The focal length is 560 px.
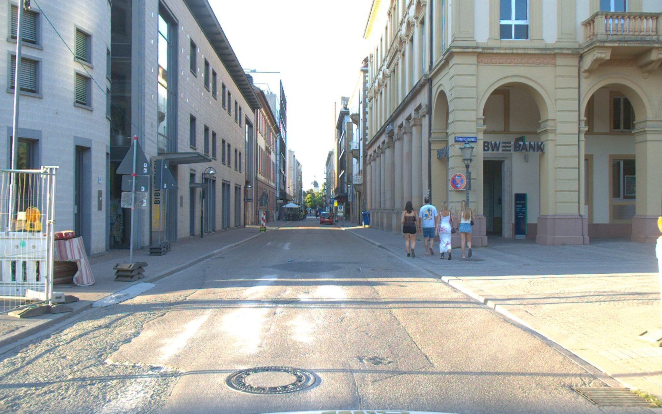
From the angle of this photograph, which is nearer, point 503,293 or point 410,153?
point 503,293

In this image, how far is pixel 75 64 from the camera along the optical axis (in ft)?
51.5

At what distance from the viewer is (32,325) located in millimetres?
7384

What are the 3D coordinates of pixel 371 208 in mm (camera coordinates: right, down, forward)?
(3118, 424, 49246)

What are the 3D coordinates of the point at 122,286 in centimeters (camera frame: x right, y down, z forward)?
(-421, 156, 1096)

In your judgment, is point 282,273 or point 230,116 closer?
point 282,273

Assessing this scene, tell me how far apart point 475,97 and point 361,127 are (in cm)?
4120

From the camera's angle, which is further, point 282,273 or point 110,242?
point 110,242

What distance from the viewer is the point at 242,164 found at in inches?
1888

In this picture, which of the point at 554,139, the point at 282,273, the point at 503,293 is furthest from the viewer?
the point at 554,139

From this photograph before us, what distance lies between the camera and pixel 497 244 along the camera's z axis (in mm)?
21421

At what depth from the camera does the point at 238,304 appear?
28.4 ft

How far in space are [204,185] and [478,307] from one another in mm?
22620

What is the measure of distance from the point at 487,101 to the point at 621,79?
573 cm

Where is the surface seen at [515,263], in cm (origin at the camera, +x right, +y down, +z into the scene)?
(486, 153, 1506)

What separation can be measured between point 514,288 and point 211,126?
1029 inches

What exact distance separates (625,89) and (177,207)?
63.2ft

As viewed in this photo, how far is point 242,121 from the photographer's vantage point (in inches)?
1882

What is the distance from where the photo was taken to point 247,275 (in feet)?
41.6

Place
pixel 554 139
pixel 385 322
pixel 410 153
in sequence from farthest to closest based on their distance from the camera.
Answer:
1. pixel 410 153
2. pixel 554 139
3. pixel 385 322

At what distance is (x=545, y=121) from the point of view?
70.3 feet

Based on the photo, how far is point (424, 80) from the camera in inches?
987

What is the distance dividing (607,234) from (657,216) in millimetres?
4148
